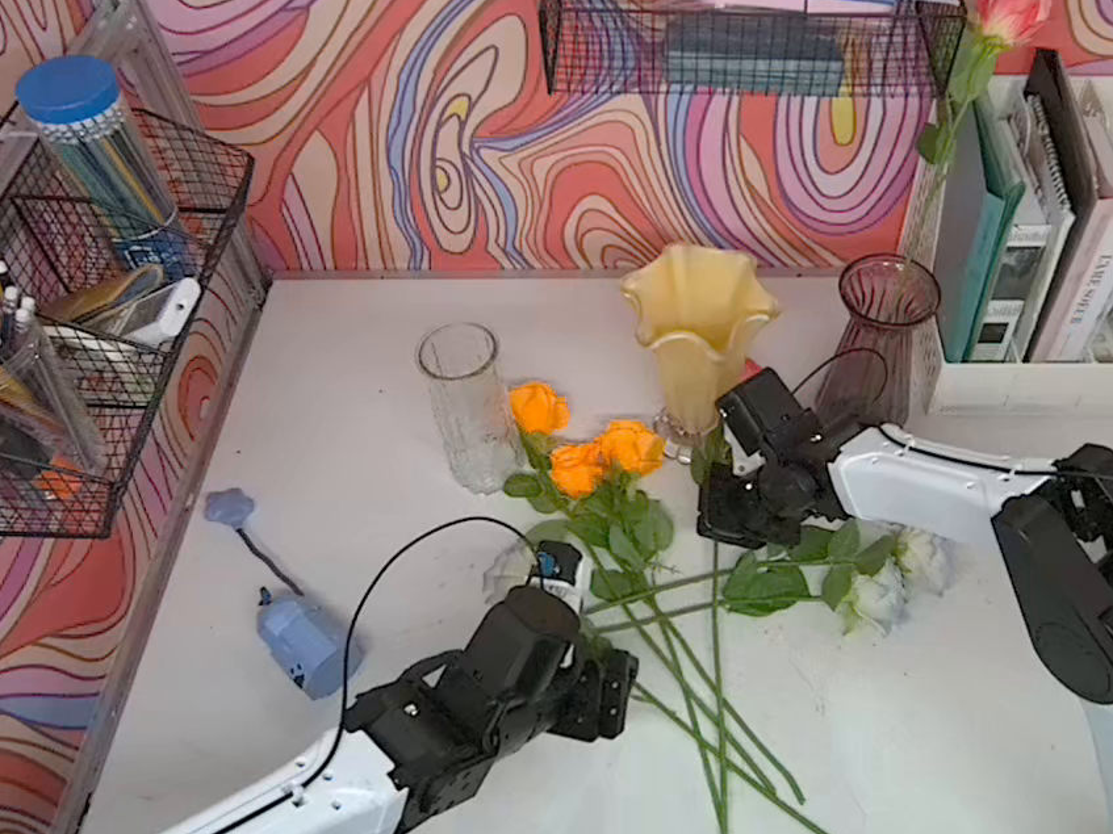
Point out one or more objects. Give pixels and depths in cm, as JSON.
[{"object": "white book", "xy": [1112, 239], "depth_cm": 91.6}, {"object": "blue lid pencil jar", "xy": [84, 103], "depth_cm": 70.3}, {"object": "black wire pen basket", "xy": [17, 376], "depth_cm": 63.1}]
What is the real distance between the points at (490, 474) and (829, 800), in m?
0.449
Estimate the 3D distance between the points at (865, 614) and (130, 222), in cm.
72.7
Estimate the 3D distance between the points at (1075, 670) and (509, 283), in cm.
86.0
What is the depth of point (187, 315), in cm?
73.5
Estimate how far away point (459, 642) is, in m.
0.935
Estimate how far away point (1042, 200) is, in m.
0.942
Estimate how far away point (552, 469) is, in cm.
100.2
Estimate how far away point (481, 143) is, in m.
1.124
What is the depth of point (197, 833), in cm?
49.0
